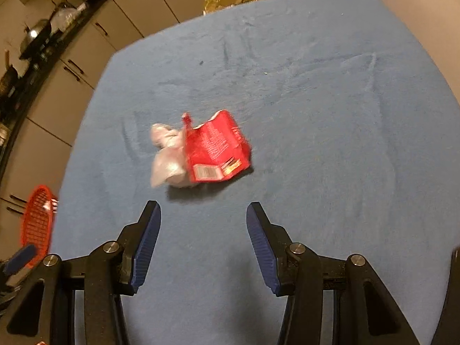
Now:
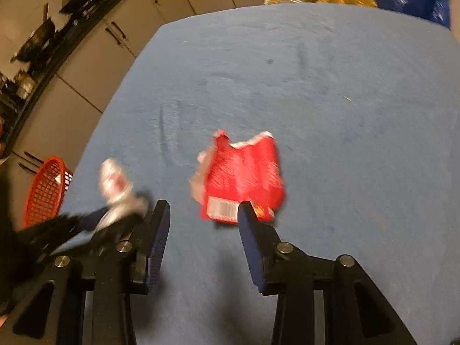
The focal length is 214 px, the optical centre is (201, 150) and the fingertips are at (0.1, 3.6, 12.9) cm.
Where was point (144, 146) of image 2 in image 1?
[114, 153]
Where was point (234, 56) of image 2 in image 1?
[174, 65]
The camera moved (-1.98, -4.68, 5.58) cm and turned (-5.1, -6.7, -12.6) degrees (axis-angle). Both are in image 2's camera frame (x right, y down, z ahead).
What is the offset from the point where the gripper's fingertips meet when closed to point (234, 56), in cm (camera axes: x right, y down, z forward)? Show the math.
Match in image 1: (174, 65)
Lens distortion: too large to triangulate
Depth by eye: about 29.9 cm
Right of the camera: about 5.1 cm
Down from the camera: about -14.3 cm
From the fingertips = (right, down, depth) - fingertips = (5.1, -14.3, 29.9) - (0.1, 3.6, 12.9) = (5.0, -17.9, 17.0) cm
Would closing now pinch that exact spot? no
